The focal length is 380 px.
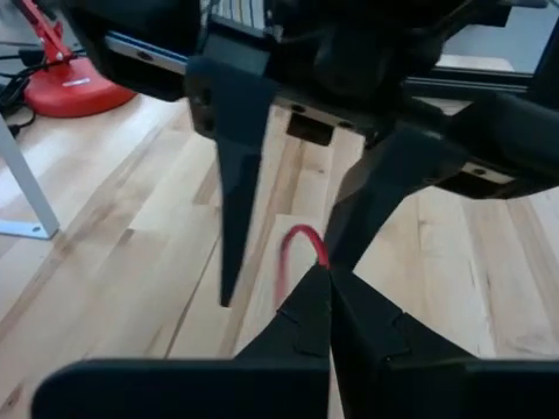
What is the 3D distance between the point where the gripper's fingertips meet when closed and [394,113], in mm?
72

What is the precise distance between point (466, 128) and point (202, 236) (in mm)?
246

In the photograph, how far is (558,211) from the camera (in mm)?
352

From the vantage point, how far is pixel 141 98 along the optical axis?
0.55 meters

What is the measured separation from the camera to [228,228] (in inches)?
4.88

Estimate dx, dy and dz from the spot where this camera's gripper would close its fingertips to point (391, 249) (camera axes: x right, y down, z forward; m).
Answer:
(0.083, 0.014, 0.213)

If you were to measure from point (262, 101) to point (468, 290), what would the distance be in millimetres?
246

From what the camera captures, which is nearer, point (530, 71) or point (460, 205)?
point (460, 205)

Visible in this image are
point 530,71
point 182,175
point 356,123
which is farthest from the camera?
point 530,71

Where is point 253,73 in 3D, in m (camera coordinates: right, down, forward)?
(-0.008, -0.043, 0.120)

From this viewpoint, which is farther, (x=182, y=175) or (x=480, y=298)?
(x=182, y=175)

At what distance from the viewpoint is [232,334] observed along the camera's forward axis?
0.873 feet

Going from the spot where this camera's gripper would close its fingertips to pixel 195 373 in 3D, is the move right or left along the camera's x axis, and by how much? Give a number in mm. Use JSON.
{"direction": "left", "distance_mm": 22}

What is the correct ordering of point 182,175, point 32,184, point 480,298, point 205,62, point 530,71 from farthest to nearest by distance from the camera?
1. point 530,71
2. point 182,175
3. point 32,184
4. point 480,298
5. point 205,62

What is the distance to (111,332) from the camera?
0.886ft

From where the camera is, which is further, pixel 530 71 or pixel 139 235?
pixel 530 71

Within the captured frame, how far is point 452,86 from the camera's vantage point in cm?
52.5

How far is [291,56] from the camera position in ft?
0.45

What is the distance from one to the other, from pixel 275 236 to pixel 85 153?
0.858 feet

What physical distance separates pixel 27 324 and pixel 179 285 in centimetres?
10.9

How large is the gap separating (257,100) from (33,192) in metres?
0.27

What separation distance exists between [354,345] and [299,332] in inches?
0.59

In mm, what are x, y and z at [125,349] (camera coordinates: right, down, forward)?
(-105, 96, 260)

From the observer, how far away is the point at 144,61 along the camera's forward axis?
14.4 centimetres

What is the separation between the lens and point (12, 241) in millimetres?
341

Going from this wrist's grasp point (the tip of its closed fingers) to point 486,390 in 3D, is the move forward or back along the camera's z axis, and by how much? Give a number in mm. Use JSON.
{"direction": "back", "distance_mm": 74}

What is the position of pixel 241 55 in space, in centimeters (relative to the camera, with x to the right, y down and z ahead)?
(-1.3, -5.2, 12.8)
